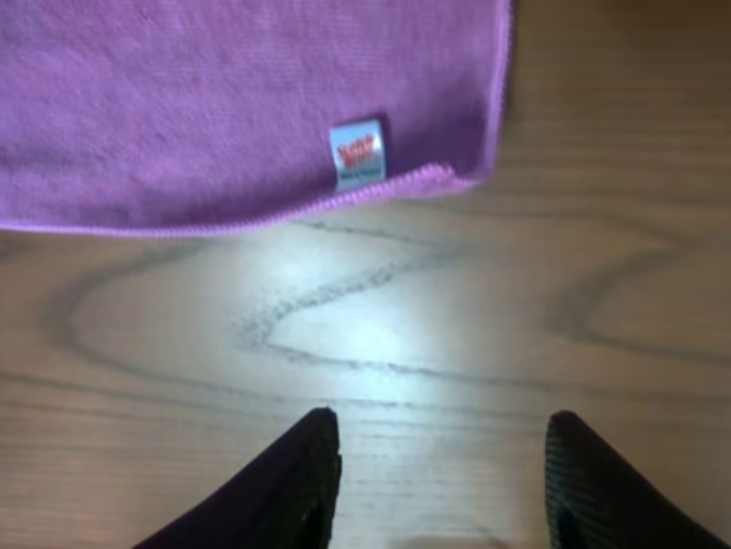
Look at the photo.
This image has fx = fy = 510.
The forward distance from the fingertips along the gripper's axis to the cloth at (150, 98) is 12.7 cm.
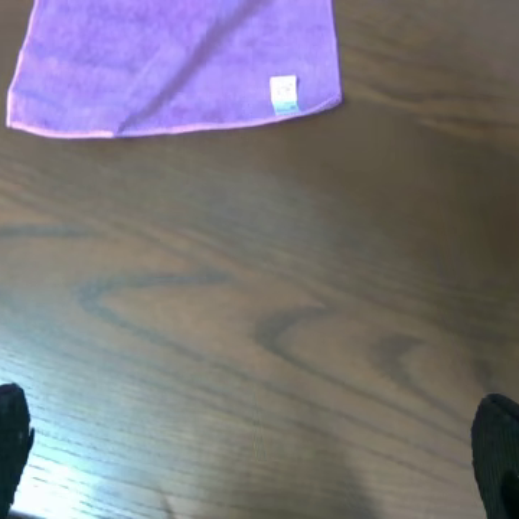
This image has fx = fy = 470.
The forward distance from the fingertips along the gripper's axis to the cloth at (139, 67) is 34.2 cm.
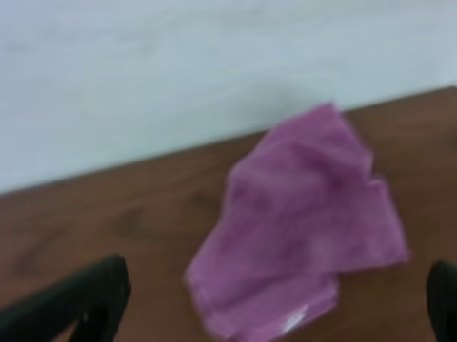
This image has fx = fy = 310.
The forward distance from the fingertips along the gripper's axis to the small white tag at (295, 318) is 10.6 cm.
